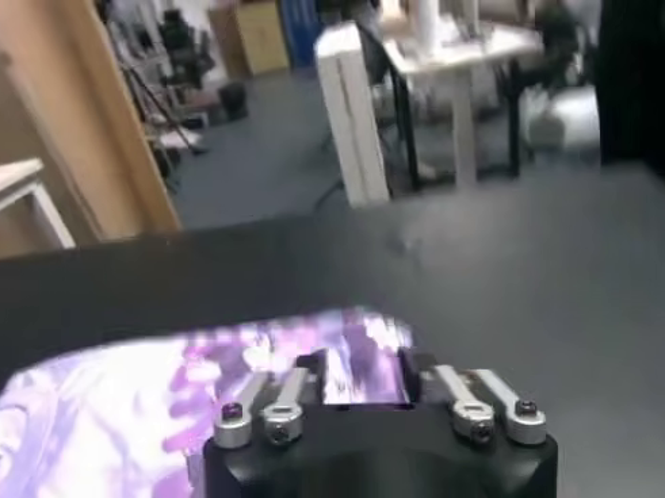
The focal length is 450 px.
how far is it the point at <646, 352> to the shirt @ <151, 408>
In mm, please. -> 289
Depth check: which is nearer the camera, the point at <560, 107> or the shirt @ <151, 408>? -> shirt @ <151, 408>
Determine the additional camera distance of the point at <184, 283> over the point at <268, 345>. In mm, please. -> 165
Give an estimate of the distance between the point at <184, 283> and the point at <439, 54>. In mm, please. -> 981
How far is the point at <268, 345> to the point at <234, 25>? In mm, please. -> 7928
